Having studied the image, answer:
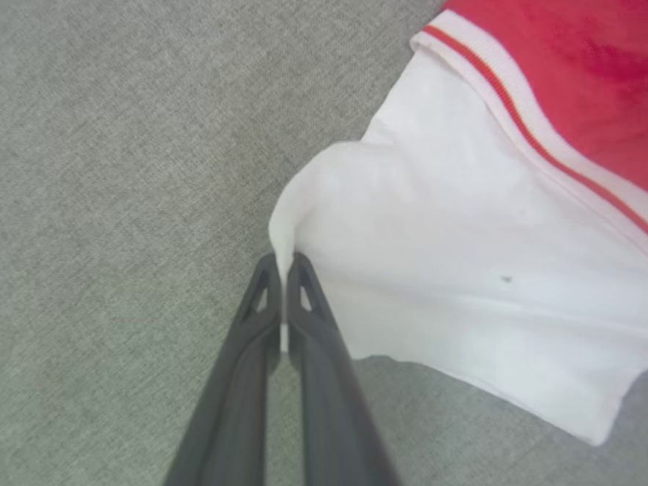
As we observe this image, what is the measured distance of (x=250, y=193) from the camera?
13.3 centimetres

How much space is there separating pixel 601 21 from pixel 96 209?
0.676ft

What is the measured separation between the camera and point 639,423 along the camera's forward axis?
0.14m

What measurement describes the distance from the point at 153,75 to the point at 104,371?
0.12 meters

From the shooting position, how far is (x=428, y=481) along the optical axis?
5.12 inches

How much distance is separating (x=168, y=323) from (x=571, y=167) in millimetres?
155

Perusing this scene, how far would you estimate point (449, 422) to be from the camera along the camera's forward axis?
131 mm

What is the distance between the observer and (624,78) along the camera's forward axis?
0.440 ft

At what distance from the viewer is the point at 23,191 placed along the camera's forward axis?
0.439ft

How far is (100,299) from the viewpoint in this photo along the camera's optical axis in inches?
5.12

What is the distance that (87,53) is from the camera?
0.455ft

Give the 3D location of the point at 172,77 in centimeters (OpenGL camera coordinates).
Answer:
(-6.0, 6.6, -13.7)

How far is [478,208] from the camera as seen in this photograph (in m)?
0.13

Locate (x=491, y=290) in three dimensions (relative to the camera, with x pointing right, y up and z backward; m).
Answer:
(0.056, -0.016, -0.124)

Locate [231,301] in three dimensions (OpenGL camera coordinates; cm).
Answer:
(-3.4, -2.1, -13.0)

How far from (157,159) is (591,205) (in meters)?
0.16

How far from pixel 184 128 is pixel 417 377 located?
0.13m

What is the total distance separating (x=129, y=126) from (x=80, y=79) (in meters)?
0.03
